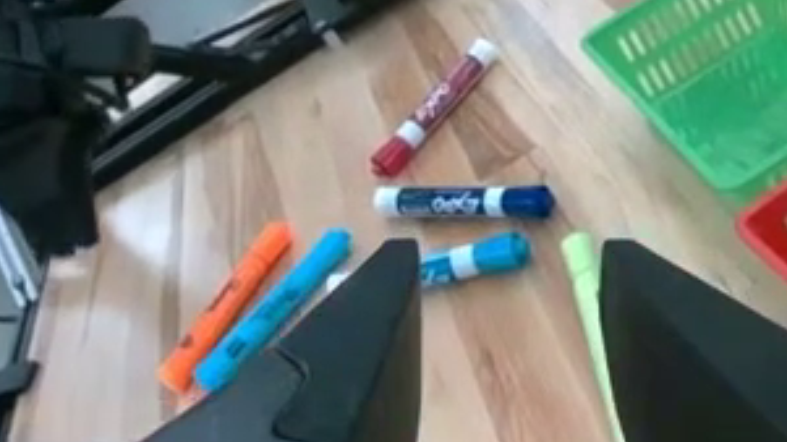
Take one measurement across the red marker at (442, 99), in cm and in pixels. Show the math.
Real size ≈ 12.4 cm
Edge pixels: (375, 174), (493, 44)
Size in pixels = sqrt((493 - 375)^2 + (174 - 44)^2) = 176 px
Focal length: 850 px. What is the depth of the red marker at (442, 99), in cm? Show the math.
Distance from the camera = focal length * real size / size in pixels = 850 * 12.4 / 176 = 59.9 cm
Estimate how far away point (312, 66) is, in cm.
73.6
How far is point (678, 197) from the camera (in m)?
0.422
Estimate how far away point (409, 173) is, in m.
0.548
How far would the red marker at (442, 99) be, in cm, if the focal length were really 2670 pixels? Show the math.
Distance from the camera = focal length * real size / size in pixels = 2670 * 12.4 / 176 = 188.1 cm
